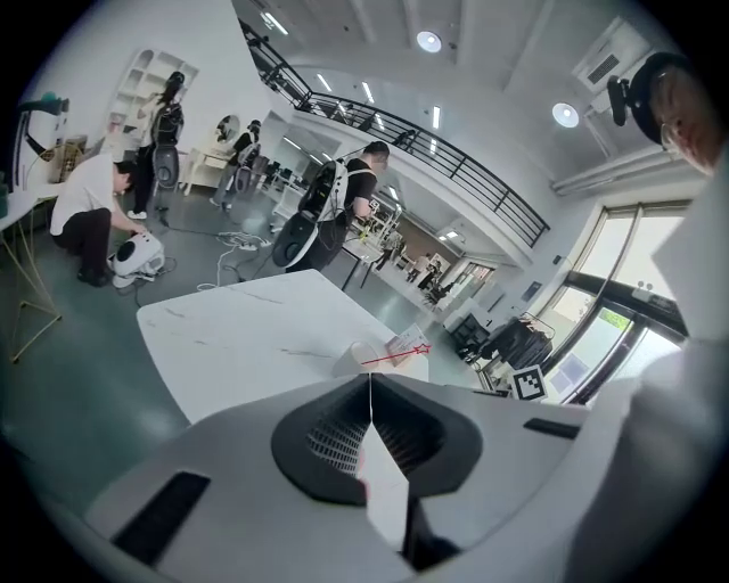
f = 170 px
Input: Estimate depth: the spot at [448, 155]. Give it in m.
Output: about 3.23 m
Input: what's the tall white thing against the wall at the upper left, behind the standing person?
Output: a white shelving unit
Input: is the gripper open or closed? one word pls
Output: Closed
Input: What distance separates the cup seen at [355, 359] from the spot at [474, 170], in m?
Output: about 4.66 m
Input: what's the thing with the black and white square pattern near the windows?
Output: It's a printed square marker, like a fiducial tag.
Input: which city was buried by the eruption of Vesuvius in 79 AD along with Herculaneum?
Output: Pompeii was buried along with Herculaneum.
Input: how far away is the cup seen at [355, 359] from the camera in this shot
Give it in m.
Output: about 0.39 m
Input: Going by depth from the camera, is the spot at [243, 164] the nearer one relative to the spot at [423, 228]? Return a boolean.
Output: true
